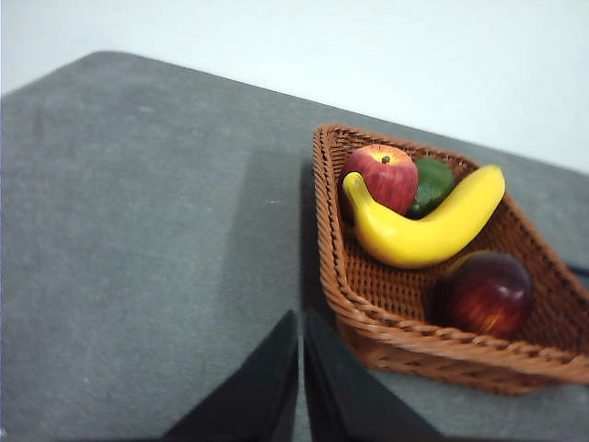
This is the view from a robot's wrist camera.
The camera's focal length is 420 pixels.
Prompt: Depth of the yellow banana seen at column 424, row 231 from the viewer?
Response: 32.7 centimeters

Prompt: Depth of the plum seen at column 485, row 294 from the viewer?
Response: 26.4 centimeters

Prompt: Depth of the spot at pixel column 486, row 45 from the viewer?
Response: 65.7 centimeters

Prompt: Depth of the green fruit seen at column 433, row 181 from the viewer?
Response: 39.8 centimeters

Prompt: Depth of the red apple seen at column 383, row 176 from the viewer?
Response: 34.4 centimeters

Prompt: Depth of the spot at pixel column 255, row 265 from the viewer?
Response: 31.9 centimeters

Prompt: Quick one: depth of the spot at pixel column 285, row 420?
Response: 9.8 centimeters

